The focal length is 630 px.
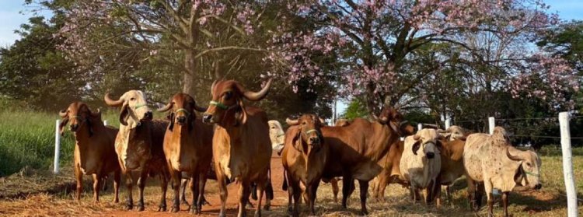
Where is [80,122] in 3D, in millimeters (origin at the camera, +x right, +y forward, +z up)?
(-3442, 10219, -228)

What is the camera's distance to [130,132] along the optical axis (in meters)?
9.88

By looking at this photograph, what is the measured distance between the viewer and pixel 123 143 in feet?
32.5

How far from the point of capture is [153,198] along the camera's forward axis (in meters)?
12.2

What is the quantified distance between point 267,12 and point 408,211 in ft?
37.5

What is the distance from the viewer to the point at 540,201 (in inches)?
489

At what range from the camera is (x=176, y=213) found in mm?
9117

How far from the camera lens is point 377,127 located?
10.4 meters

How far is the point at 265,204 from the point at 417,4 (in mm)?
12822

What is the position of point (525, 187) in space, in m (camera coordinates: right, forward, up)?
(4.12, 11.06, -1.39)

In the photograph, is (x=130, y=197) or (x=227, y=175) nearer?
(x=227, y=175)

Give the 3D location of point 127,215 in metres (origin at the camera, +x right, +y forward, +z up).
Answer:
(-2.40, 9.13, -1.55)

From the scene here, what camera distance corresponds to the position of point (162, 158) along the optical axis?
419 inches

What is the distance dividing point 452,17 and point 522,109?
836 cm

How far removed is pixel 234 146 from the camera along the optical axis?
8258 mm

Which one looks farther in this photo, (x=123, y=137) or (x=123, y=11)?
(x=123, y=11)

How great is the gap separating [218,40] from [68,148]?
654 cm

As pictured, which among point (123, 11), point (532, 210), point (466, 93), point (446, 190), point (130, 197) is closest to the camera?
point (130, 197)

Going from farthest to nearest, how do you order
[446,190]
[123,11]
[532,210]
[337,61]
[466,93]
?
1. [466,93]
2. [337,61]
3. [123,11]
4. [446,190]
5. [532,210]

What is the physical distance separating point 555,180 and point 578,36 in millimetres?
17813

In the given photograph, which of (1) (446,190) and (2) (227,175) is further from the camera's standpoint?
(1) (446,190)

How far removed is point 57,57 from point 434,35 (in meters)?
20.7

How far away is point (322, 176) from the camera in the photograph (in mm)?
10234
